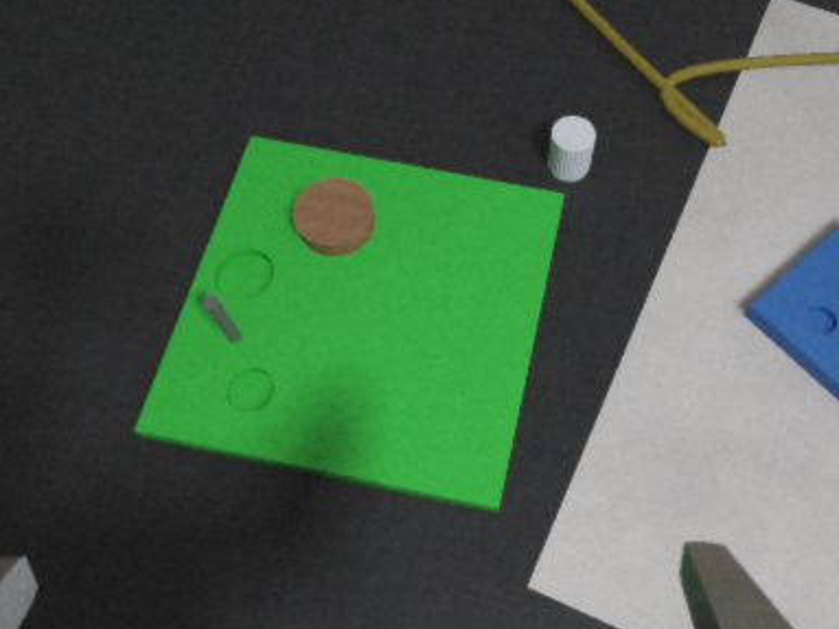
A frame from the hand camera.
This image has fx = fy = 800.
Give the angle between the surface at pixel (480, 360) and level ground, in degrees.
0
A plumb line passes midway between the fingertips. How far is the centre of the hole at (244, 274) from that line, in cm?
20.2
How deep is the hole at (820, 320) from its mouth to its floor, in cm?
0.4
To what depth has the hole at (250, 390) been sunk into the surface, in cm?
0.5
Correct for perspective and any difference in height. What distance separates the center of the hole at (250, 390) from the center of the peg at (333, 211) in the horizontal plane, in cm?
9.9
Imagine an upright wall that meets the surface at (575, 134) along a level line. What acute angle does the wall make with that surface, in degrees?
90
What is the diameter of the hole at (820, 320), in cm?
1.6
